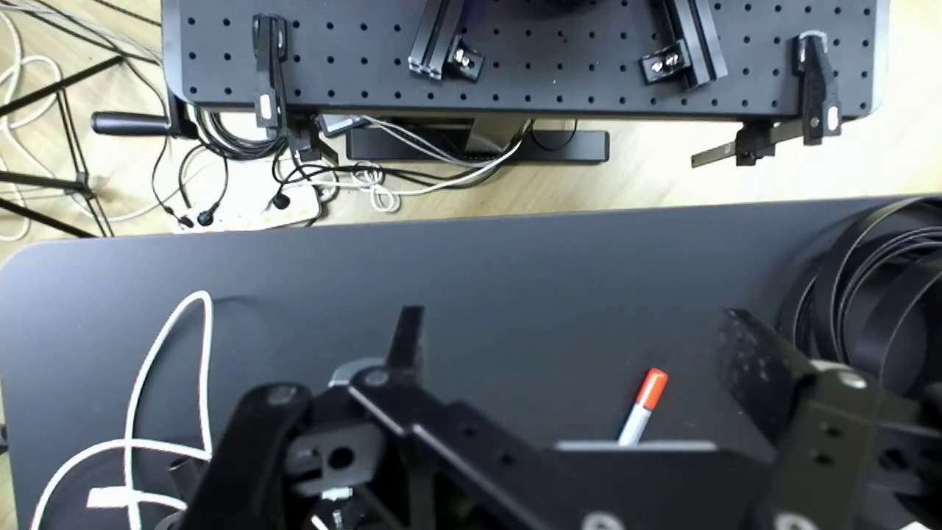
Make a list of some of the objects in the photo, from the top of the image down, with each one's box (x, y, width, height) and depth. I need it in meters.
1. black clamp: [408, 0, 76, 82], 0.476 m
2. black clamp: [639, 0, 89, 90], 0.498 m
3. white cable: [0, 13, 62, 229], 1.226 m
4. black clamp: [252, 14, 35, 125], 0.465 m
5. black clamp: [691, 31, 152, 137], 0.504 m
6. black clamp: [288, 116, 51, 50], 0.547 m
7. white cable: [286, 141, 236, 72], 1.300 m
8. white power strip: [173, 186, 149, 47], 1.268 m
9. black coiled strap: [779, 197, 163, 197], 0.505 m
10. red and white marker: [617, 369, 51, 77], 0.521 m

